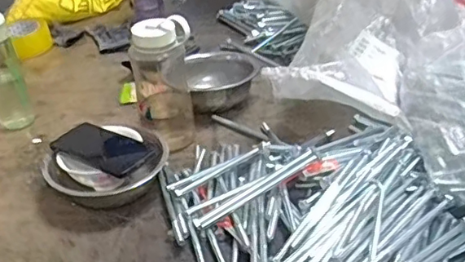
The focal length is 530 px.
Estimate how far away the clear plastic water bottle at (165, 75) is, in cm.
86.1
